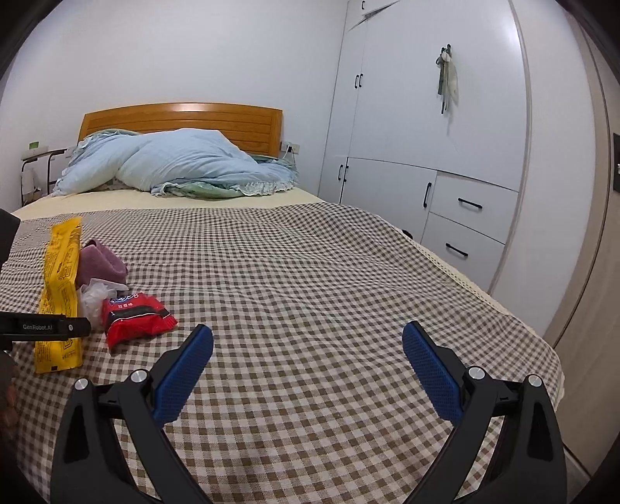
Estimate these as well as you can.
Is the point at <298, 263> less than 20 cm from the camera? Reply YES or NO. NO.
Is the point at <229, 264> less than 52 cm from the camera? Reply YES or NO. YES.
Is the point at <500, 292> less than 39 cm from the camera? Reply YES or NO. NO.
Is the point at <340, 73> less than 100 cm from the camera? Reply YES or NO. NO.
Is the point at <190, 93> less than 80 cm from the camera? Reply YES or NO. NO.
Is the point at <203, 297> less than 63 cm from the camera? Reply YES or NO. YES.
